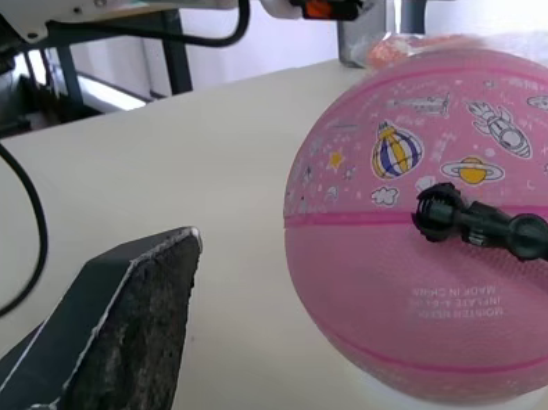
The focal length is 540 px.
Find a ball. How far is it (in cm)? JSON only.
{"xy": [452, 323], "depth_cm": 20.3}
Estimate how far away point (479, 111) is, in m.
0.21
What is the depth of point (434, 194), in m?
0.19
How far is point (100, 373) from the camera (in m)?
0.06
